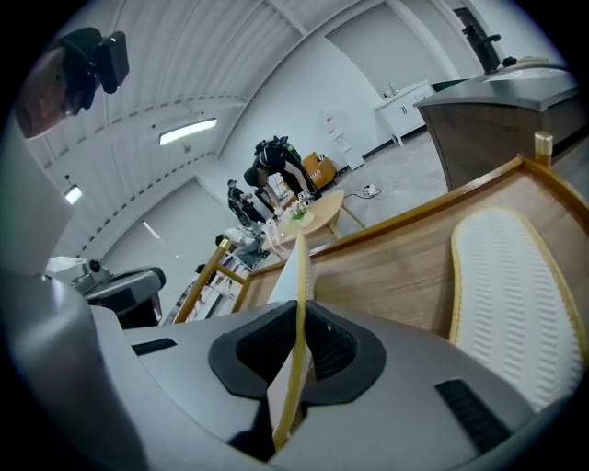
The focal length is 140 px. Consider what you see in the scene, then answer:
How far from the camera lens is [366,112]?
191.7 centimetres

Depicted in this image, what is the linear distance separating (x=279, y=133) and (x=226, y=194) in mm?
2089

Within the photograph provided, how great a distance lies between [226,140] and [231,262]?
3257mm

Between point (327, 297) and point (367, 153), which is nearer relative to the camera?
point (327, 297)

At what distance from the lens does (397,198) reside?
3.824 feet

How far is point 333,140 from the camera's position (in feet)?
7.465

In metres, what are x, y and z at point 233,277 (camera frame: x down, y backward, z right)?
(0.129, -0.389, -0.206)

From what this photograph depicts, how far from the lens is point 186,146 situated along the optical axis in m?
1.854

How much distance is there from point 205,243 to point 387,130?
4.595m

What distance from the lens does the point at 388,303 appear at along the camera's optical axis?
123mm

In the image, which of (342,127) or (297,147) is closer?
(342,127)

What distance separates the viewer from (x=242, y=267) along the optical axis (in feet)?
7.244

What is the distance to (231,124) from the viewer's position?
2658 millimetres

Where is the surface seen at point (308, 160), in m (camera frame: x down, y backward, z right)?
(-1.618, -2.816, 0.163)

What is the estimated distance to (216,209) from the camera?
338.5 cm

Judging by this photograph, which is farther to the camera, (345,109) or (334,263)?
(345,109)

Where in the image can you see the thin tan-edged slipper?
(297,275)

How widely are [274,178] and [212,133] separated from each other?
199.6cm
